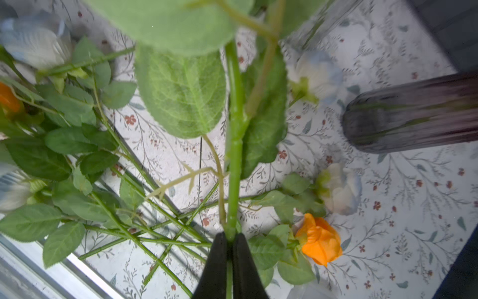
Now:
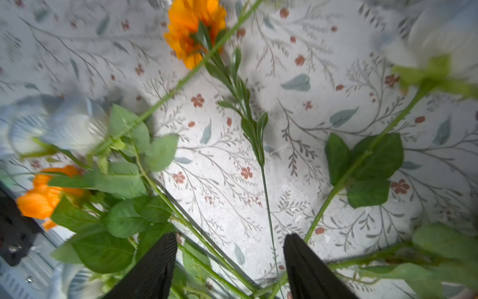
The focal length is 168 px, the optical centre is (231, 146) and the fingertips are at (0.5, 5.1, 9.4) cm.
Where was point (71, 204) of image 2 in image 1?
[4, 116]
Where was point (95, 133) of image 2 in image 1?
[58, 52]
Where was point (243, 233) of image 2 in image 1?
[178, 172]
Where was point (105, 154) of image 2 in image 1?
[61, 77]
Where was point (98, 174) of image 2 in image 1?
[51, 90]
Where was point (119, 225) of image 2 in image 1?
[61, 144]
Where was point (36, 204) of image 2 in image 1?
out of view
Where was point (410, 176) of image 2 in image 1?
[288, 149]
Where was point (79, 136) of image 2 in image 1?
[41, 48]
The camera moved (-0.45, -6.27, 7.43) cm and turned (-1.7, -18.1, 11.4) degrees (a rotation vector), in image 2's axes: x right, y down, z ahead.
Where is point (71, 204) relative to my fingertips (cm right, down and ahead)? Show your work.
Same point in image 1: (4, 116)
Lens distortion: small, but non-square pixels can throw off triangulation
Depth ≈ 20.1 cm
Right of the camera ≈ -19.3 cm
Down from the camera ≈ 6.6 cm
Offset = (right, down, depth) - fingertips = (-19.3, 6.6, 20.1) - (0.5, 5.1, 9.4) = (-19.8, 1.5, 10.7) cm
Would the fingertips close on that exact spot? no
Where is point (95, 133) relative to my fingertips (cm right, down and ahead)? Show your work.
Same point in image 1: (58, 52)
Lens distortion: small, but non-square pixels can throw off triangulation
Depth ≈ 19.1 cm
Right of the camera ≈ -15.6 cm
Down from the camera ≈ -1.4 cm
Offset = (right, down, depth) - fingertips = (-15.6, -1.4, 19.1) - (0.5, 5.1, 9.4) = (-16.1, -6.5, 9.7) cm
Would the fingertips close on that exact spot? no
